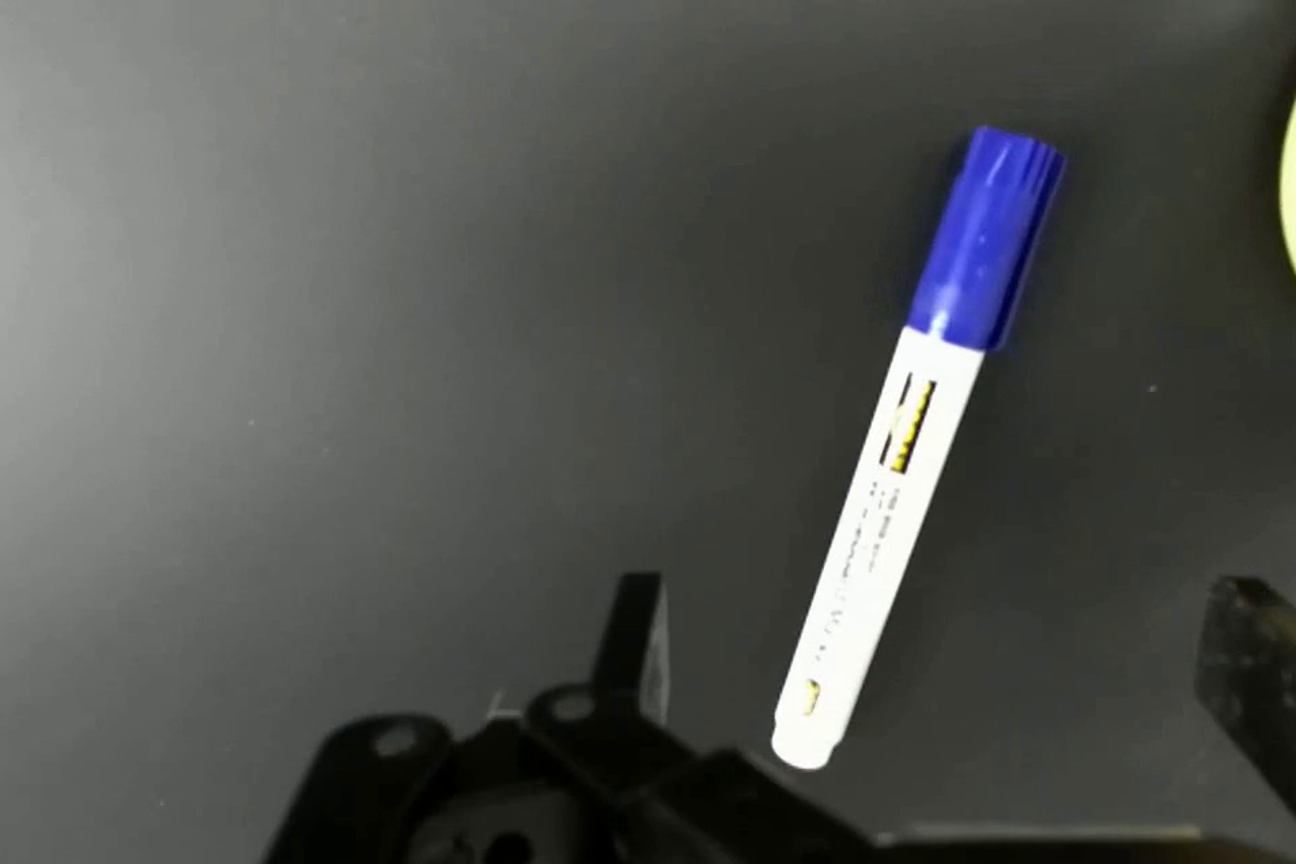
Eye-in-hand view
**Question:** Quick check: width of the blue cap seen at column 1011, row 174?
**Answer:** approx. 0.7 inches

